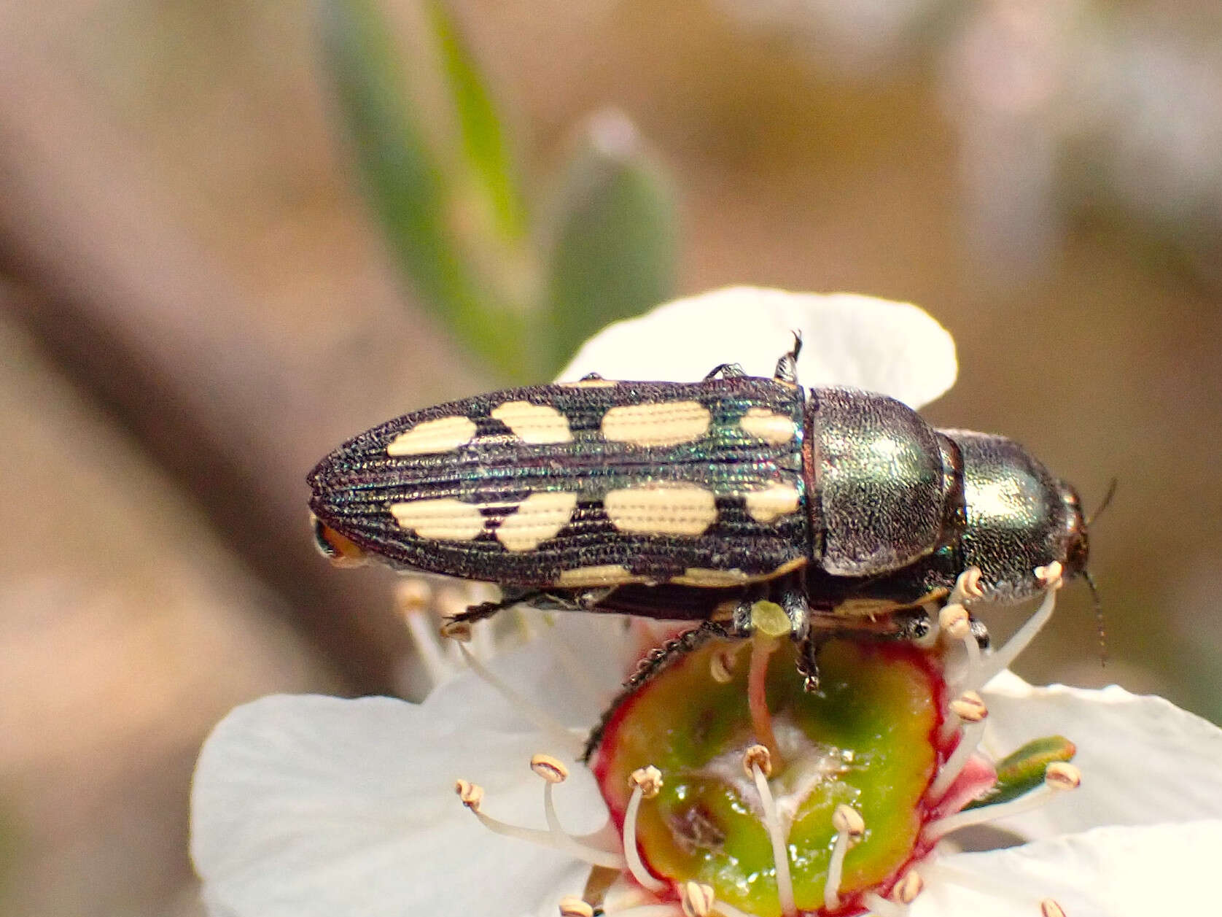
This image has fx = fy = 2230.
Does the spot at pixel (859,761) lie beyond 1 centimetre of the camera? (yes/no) yes
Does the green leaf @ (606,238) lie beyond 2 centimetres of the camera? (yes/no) yes
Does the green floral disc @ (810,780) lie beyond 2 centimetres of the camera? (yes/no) yes
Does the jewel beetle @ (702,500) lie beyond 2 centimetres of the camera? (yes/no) yes
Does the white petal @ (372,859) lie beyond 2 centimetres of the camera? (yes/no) yes
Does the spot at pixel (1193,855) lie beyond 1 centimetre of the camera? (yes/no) yes
